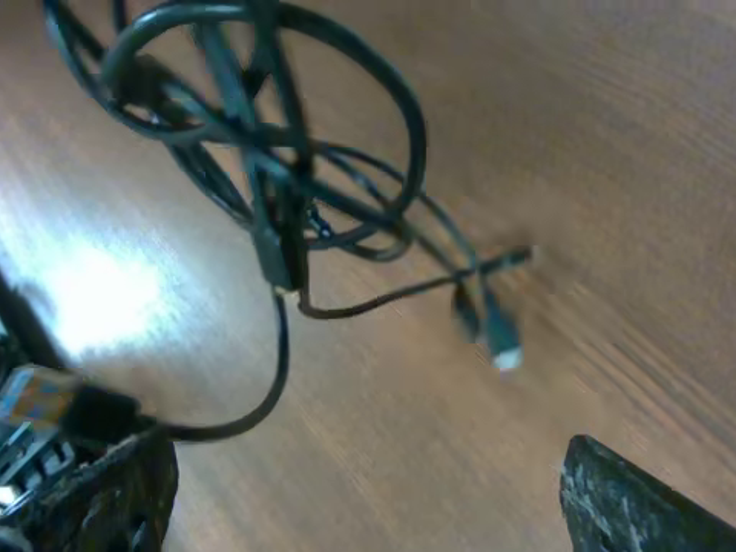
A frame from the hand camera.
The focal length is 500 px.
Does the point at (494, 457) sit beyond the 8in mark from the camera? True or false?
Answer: True.
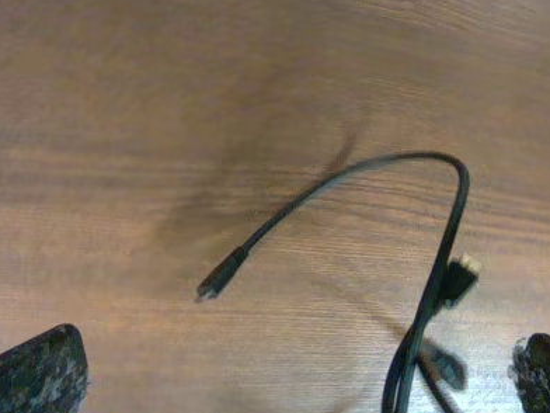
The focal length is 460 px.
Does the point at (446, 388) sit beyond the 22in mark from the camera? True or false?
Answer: False.
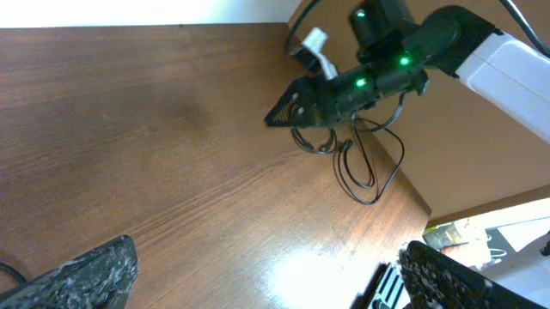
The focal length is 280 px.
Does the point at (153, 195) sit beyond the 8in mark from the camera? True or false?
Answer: True.
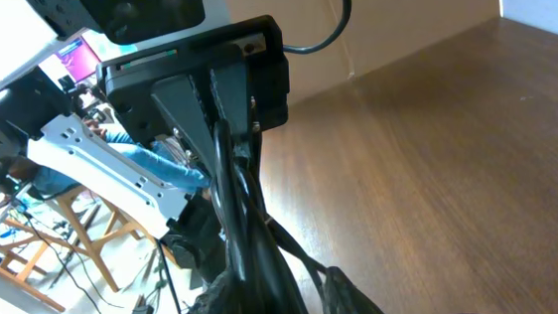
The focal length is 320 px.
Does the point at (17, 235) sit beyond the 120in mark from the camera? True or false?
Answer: False.
